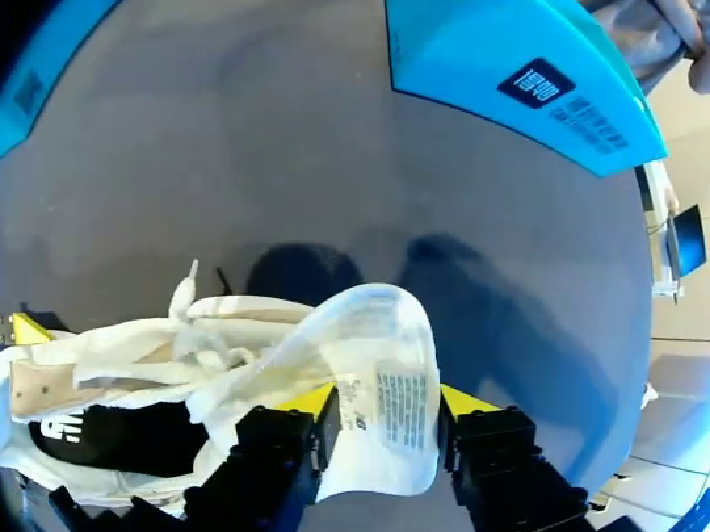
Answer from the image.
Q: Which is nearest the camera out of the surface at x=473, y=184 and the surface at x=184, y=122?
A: the surface at x=184, y=122
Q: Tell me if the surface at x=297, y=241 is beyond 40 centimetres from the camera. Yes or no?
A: no
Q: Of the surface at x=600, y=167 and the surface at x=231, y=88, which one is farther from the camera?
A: the surface at x=600, y=167
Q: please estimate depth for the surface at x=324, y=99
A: roughly 18.3 centimetres
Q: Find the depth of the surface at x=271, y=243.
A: roughly 16.4 centimetres
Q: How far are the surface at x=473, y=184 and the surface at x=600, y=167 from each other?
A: roughly 26.5 centimetres
